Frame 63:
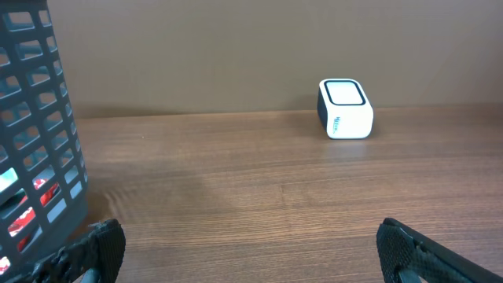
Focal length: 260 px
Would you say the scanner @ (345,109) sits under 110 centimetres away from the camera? yes
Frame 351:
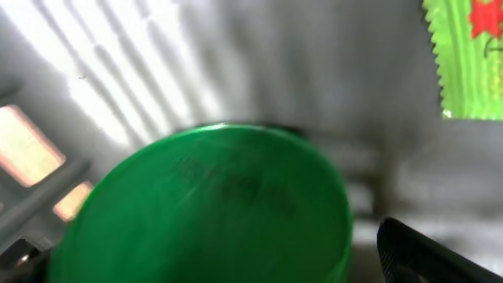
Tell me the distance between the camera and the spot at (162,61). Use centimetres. approximately 8.4 centimetres
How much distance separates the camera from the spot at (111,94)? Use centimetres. approximately 9.6 centimetres
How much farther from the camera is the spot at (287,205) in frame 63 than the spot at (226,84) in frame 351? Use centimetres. 27.2 centimetres
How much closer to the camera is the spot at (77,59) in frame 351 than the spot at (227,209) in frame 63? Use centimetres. 26.0 centimetres
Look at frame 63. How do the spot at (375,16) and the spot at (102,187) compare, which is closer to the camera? the spot at (102,187)
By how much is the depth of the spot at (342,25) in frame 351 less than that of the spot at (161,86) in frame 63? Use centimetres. 51.9 centimetres
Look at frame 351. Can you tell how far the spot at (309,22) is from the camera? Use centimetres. approximately 6.8 centimetres
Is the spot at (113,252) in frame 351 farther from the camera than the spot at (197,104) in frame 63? no
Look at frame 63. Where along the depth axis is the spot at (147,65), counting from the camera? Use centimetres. approximately 55.8 centimetres
